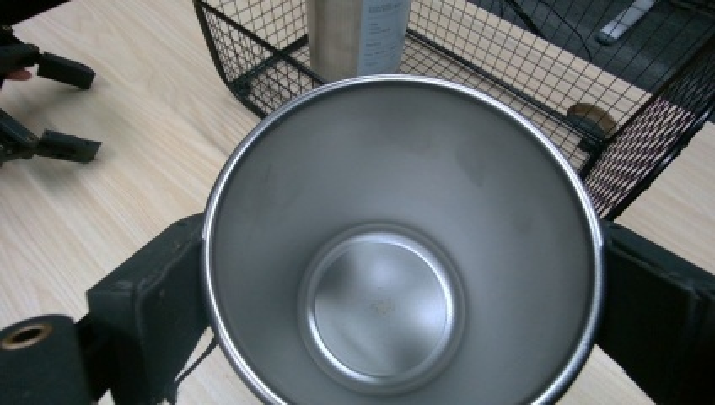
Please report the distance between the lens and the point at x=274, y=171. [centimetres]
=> 9cm
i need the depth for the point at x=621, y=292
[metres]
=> 0.07m
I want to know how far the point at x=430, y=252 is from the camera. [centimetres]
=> 12cm
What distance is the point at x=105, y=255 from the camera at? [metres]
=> 0.28m
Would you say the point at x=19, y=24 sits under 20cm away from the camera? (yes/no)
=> no
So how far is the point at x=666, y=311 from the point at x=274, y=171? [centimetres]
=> 9cm
